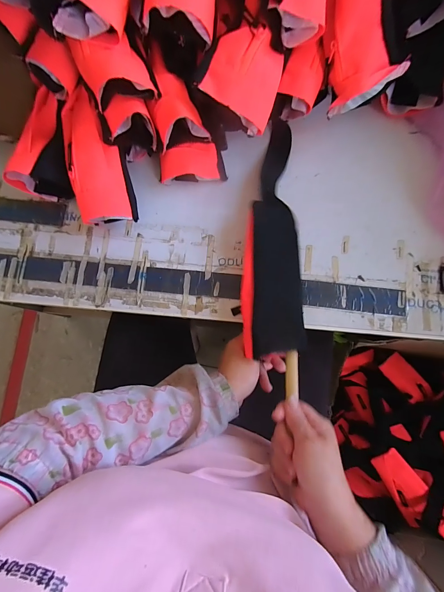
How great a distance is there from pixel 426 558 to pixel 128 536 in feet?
3.027

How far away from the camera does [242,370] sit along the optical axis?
37.7cm

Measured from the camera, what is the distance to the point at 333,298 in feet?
1.397

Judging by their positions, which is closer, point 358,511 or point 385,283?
point 358,511

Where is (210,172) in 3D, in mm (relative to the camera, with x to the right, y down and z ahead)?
(-19, -198, 459)

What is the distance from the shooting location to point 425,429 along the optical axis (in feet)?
2.740

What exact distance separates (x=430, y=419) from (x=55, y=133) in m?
1.124

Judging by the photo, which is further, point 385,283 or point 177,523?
point 385,283

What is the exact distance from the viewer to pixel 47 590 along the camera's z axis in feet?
0.491

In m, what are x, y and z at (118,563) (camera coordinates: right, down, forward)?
(-0.064, 0.165, 0.176)

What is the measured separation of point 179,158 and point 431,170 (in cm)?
38.1

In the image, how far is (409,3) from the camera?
39.1cm

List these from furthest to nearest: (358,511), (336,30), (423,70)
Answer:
1. (423,70)
2. (336,30)
3. (358,511)

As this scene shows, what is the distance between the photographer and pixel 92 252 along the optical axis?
1.512 ft

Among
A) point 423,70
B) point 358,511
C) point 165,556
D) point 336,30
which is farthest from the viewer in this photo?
point 423,70

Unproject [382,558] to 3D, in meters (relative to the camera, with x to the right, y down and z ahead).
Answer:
(0.149, 0.244, 0.265)

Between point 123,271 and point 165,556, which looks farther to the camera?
point 123,271

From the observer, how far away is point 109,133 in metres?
0.410

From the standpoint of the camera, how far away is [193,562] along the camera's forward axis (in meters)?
0.200

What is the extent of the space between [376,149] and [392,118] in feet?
0.241

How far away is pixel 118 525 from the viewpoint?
19.0cm

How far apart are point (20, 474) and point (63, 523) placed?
3.52 inches

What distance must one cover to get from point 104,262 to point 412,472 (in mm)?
941
